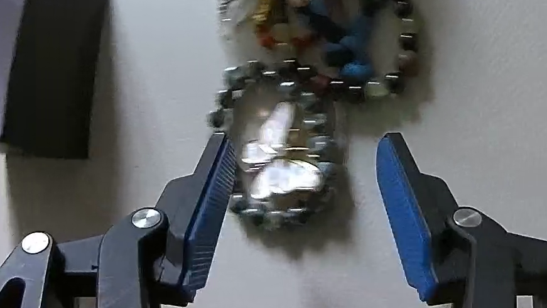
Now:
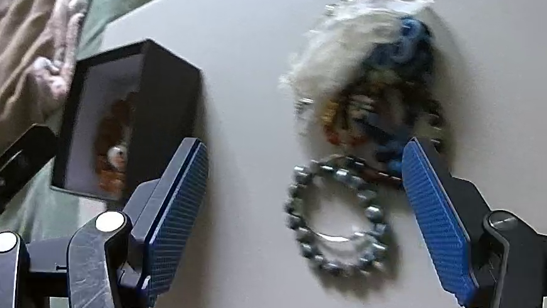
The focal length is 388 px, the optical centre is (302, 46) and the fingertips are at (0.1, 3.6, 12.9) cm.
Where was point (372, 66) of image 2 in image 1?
out of view
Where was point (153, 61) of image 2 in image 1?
out of view
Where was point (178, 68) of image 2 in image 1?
out of view
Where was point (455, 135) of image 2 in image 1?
[429, 28]
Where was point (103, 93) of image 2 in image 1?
[0, 20]
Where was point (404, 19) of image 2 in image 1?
out of view
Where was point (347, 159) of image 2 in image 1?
[287, 63]
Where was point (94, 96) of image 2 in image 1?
out of view
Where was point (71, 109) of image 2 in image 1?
out of view
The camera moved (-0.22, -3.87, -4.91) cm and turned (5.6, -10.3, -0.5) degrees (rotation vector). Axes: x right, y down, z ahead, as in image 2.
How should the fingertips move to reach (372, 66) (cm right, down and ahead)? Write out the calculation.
Match in image 1: out of view, so can't triangulate
Estimated depth ~ 20.8 cm
Right of the camera = (x - centre x) * depth / focal length = (372 - 302) * 20.8 / 388 = 3.8 cm
Down from the camera = (y - centre y) * depth / focal length = (66 - 46) * 20.8 / 388 = 1.1 cm
Offset = (right, down, depth) - fingertips = (3.8, 1.1, 20.8) - (0.1, 3.6, 12.9) = (3.7, -2.5, 7.9) cm
Between the fingers? no
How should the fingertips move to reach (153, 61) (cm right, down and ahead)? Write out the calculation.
Match in image 1: out of view, so can't triangulate
Estimated depth ~ 25.3 cm
Right of the camera ~ -10.3 cm
Down from the camera ~ 1.1 cm
Offset = (right, down, depth) - fingertips = (-10.3, 1.1, 25.3) - (0.1, 3.6, 12.9) = (-10.4, -2.5, 12.4) cm
Between the fingers? no
